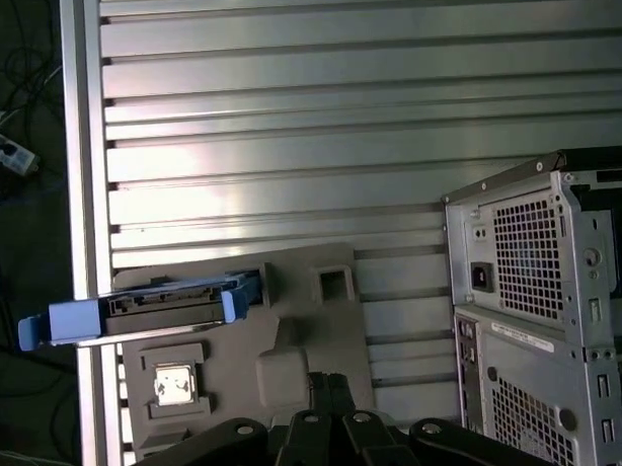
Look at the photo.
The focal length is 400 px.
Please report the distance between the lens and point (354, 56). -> 383 millimeters, roughly.
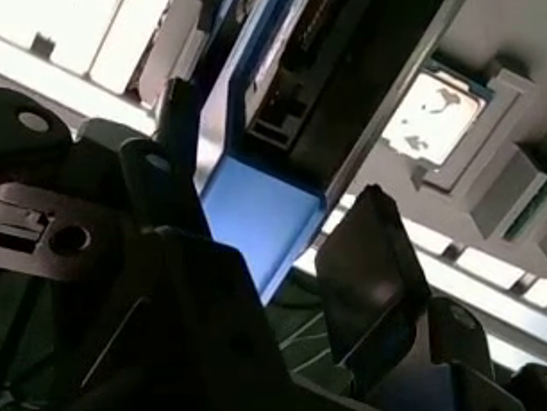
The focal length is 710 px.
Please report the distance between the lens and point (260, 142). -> 128 millimeters, roughly.
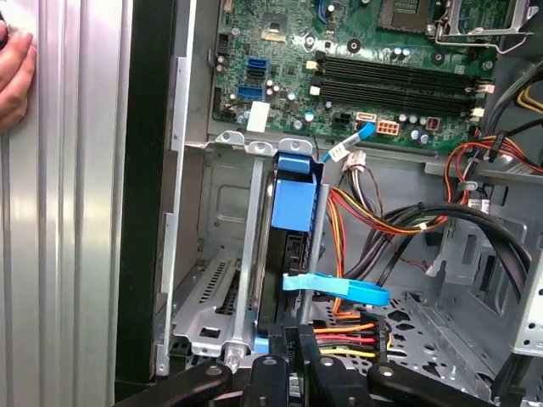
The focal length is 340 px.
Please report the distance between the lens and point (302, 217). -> 182 millimeters, roughly.
